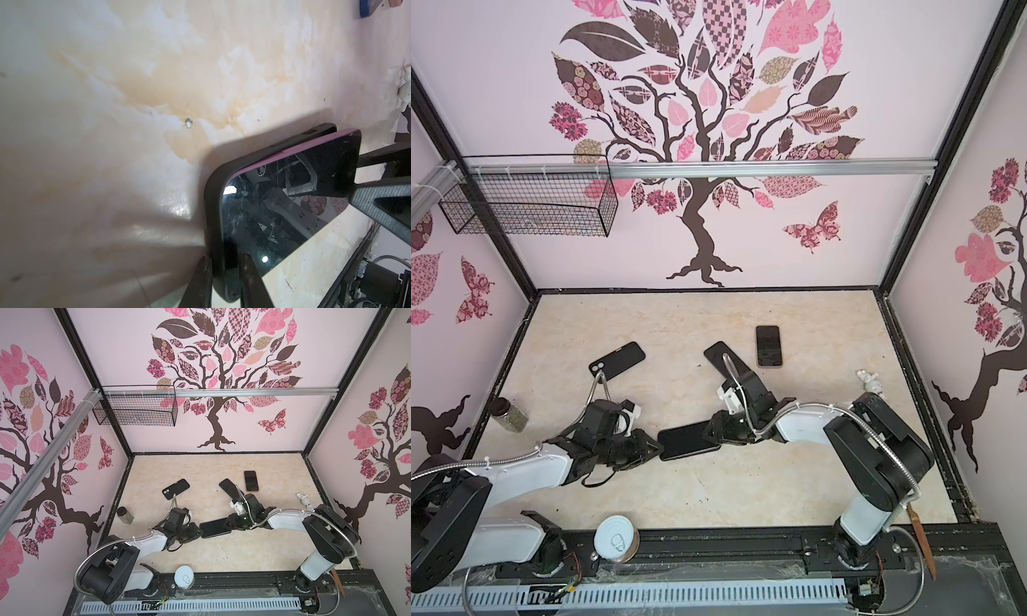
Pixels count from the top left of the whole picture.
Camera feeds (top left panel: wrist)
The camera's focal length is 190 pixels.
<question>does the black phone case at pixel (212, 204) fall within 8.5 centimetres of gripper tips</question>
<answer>Yes</answer>
